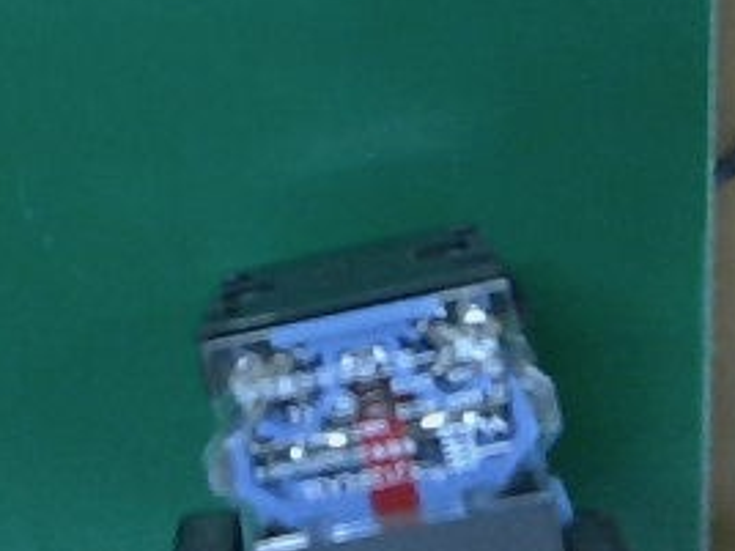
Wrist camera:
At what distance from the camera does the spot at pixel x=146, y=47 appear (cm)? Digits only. 16.9
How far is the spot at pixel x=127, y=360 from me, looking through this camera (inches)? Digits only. 7.2
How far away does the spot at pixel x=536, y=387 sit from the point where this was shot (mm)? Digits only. 149
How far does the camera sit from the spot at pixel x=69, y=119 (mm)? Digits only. 171
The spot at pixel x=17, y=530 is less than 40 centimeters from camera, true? Yes.
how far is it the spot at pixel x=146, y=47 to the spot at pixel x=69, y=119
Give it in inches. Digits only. 0.6
